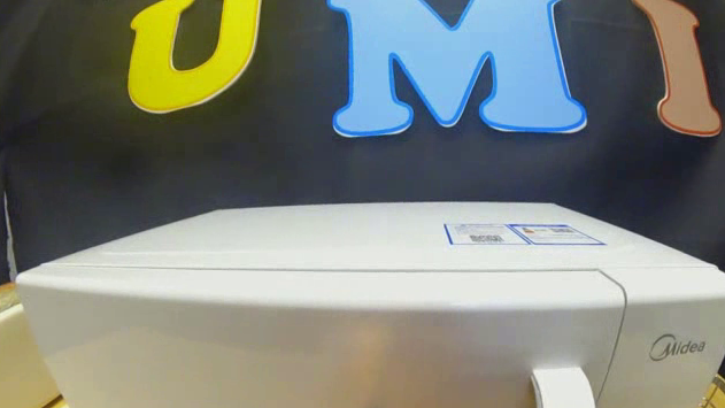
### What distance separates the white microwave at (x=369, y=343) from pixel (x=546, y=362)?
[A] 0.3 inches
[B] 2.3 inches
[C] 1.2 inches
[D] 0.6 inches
B

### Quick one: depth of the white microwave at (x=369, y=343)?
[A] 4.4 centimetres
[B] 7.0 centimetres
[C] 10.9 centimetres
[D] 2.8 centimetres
C

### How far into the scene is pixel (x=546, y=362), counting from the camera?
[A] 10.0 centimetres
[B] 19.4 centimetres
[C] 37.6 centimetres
A

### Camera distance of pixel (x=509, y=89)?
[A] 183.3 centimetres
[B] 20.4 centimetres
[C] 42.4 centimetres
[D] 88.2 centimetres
C

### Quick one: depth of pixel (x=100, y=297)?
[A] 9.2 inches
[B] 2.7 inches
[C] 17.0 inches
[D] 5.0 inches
D

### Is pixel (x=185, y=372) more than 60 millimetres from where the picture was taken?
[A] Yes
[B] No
A

